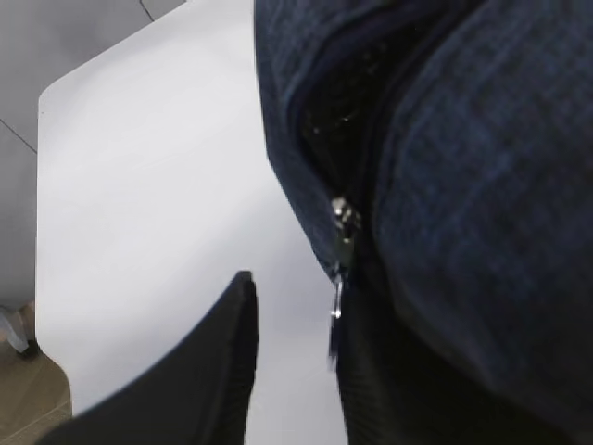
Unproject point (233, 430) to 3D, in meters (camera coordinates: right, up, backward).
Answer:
(-0.012, -0.041, -0.083)

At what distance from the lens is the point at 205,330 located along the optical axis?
8.7 cm

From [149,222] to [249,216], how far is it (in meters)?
0.09

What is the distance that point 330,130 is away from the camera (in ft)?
0.25

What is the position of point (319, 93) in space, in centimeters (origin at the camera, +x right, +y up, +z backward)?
(0.3, 1.8, -7.2)

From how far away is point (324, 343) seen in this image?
23.5cm

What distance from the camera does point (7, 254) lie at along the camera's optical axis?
123.0 cm

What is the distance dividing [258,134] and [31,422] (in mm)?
1129

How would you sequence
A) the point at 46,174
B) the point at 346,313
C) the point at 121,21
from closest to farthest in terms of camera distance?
1. the point at 346,313
2. the point at 46,174
3. the point at 121,21

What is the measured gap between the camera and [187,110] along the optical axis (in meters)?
0.43

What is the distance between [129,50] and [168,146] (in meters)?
0.24

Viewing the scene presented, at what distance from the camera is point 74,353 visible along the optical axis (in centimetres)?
29.1

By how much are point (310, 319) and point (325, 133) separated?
185mm

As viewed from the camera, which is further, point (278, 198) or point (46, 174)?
point (46, 174)

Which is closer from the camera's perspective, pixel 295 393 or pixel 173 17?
pixel 295 393

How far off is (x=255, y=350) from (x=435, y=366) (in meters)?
0.05

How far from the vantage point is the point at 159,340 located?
275 mm

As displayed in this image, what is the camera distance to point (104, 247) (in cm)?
35.0

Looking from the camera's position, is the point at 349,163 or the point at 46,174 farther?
the point at 46,174

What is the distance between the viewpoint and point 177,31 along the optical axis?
1.848 feet

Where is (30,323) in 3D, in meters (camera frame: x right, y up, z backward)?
(-0.789, -0.345, -1.348)

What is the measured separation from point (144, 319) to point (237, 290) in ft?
0.69

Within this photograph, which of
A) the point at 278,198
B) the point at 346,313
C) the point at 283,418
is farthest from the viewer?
the point at 278,198
